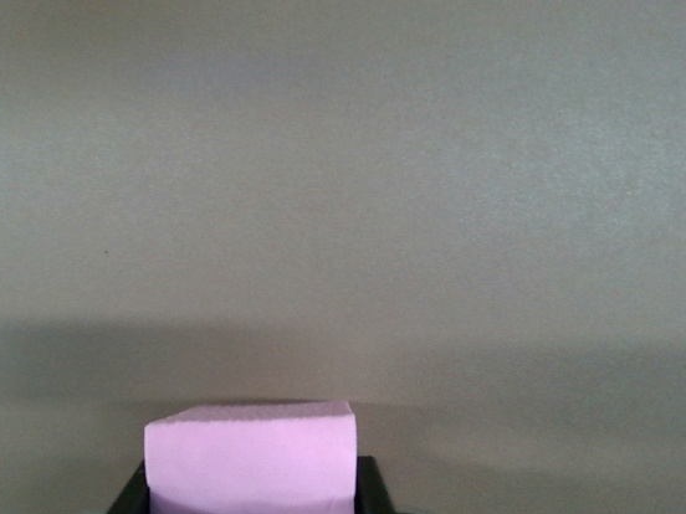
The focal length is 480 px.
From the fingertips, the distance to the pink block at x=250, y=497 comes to 41 mm.
